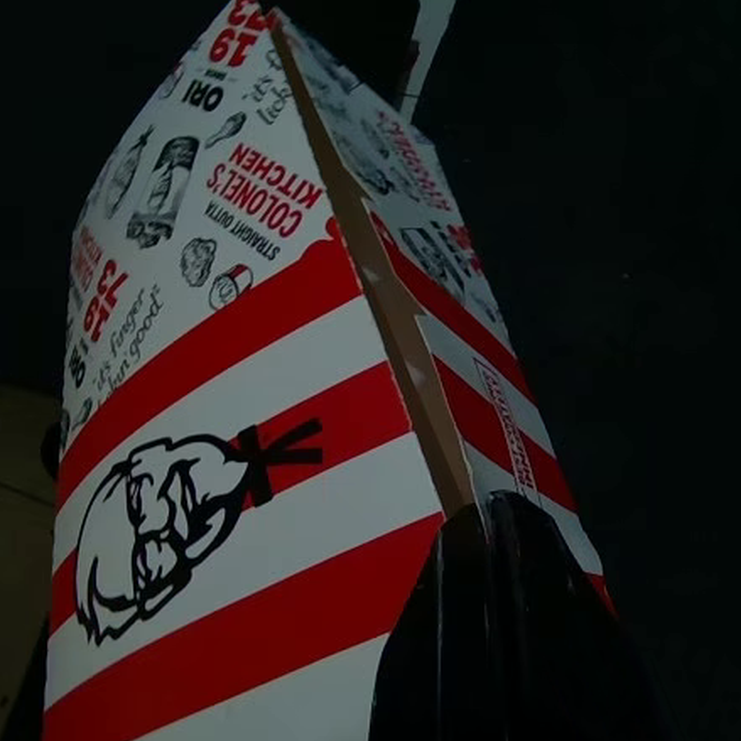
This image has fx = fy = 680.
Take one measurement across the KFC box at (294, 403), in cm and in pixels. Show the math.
Real size ≈ 12.4 cm
Edges: (65, 390), (540, 419)
Size in the image = sqrt((540 - 65)^2 + (419 - 390)^2) = 476 px
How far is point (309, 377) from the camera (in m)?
0.13
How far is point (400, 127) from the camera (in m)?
0.22
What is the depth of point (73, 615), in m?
0.15
